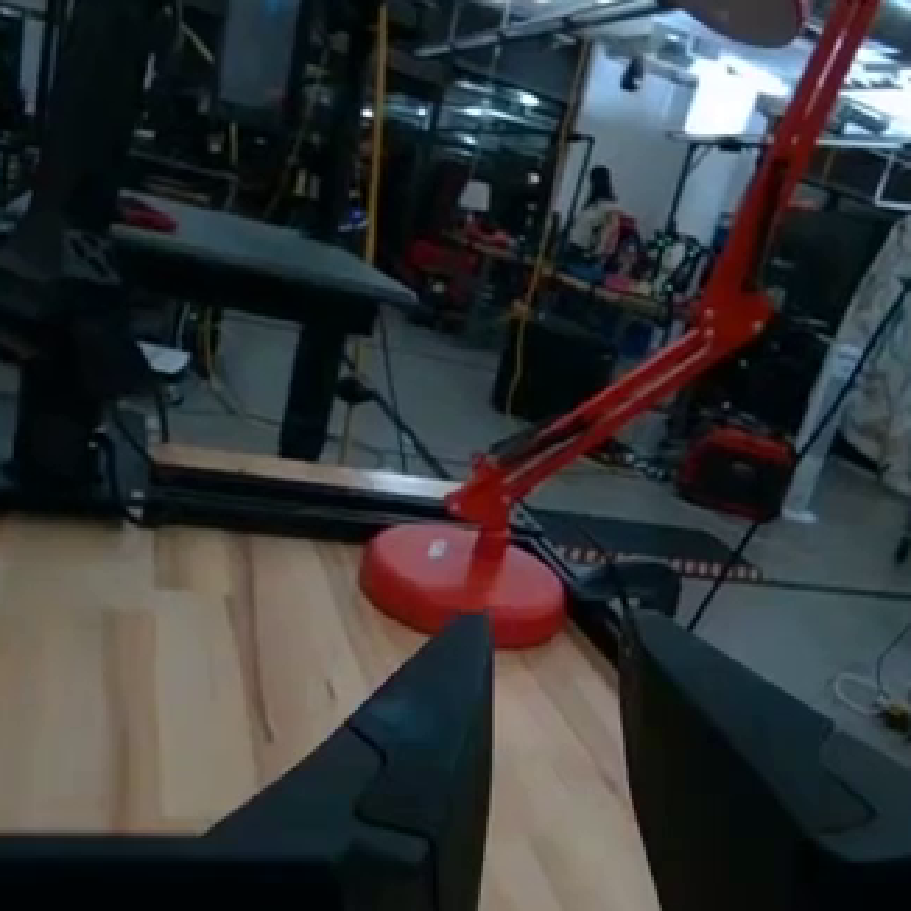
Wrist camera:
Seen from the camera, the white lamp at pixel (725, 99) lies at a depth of 202.0in.
